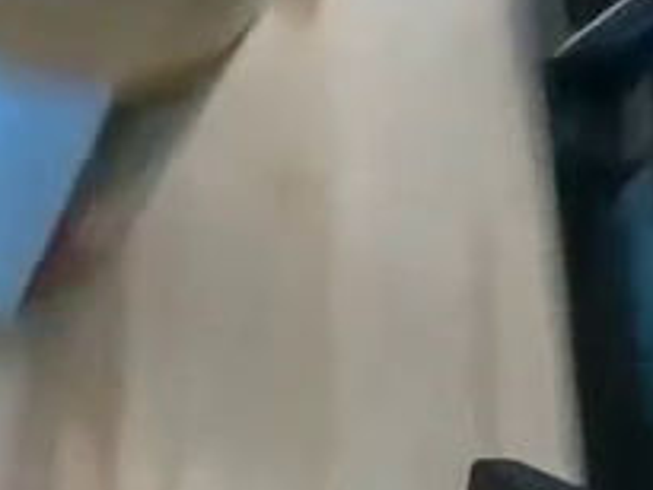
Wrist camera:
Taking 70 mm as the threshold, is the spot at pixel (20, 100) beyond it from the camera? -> Yep
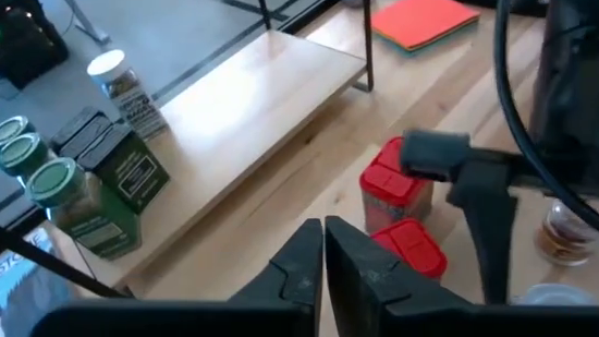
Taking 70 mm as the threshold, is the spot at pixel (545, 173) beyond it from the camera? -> Yep
